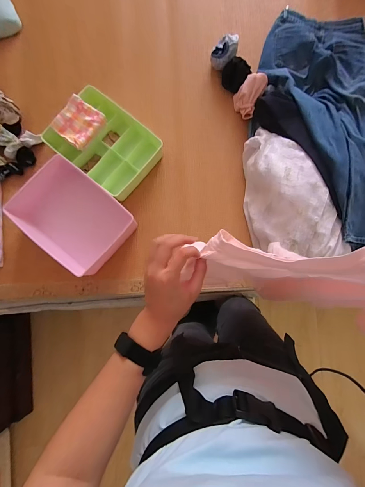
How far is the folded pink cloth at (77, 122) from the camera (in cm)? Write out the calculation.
Edges: (92, 106), (66, 140)
Physical span ≈ 13.2 cm
Span in the image = √((92 − 66)² + (140 − 106)²) = 43 px
Focal length ≈ 260 px
Depth = focal length × physical span ÷ span in the image = 260 × 13.2 ÷ 43 = 79.8 cm
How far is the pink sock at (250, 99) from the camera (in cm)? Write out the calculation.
Edges: (264, 73), (241, 118)
Physical span ≈ 16.7 cm
Span in the image = √((264 − 241)² + (118 − 73)²) = 51 px
Depth = focal length × physical span ÷ span in the image = 260 × 16.7 ÷ 51 = 85.1 cm
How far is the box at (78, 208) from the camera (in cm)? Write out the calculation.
Edges: (28, 180), (112, 255)
Physical span ≈ 34.6 cm
Span in the image = √((112 − 28)² + (255 − 180)²) = 113 px
Depth = focal length × physical span ÷ span in the image = 260 × 34.6 ÷ 113 = 79.6 cm
